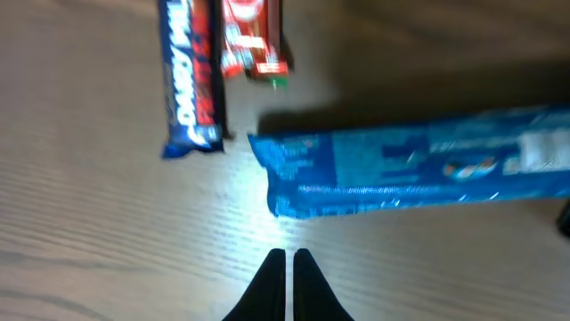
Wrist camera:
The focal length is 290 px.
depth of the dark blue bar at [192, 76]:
15.6 cm.
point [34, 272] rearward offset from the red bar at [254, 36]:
9.4 cm.
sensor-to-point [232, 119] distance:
18.0 cm.
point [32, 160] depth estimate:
20.9 cm.
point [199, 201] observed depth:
20.1 cm.
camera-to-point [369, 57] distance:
15.9 cm.
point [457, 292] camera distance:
19.6 cm.
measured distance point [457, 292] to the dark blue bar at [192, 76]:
21.9 cm.
